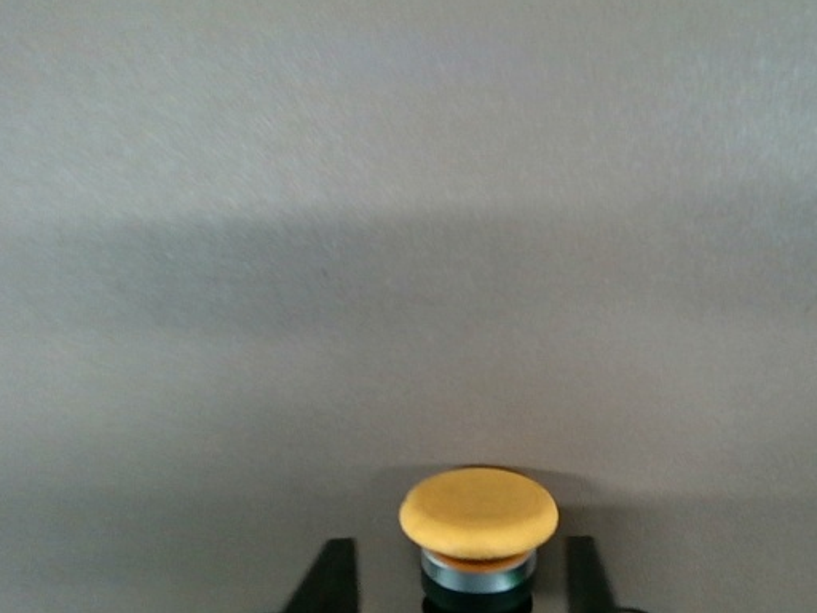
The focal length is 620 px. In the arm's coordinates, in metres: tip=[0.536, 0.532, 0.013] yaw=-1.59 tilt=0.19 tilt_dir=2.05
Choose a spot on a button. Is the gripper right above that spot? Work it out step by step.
Button: pixel (479, 514)
Where the gripper would land: (460, 565)
Gap right in the image ~ 0.009 m
Gap up in the image ~ 0.024 m
Image right, in the arm's axes = (cos(yaw), sin(yaw)) = (cos(-1.59), sin(-1.59)) = (-0.019, -1.000)
Image up, in the arm's axes = (-sin(yaw), cos(yaw)) = (1.000, -0.019)
Move = gap right * image right + gap up * image up = 0.009 * (-0.019, -1.000) + 0.024 * (1.000, -0.019) = (0.024, -0.009) m
Goal = tip + move = (0.536, 0.532) + (0.024, -0.009) = (0.560, 0.523) m
Distance to move = sqrt(0.024**2 + (-0.009)**2) = 0.026 m
Lined up (within 0.02 m)? 0.026 >= 0.02, so no
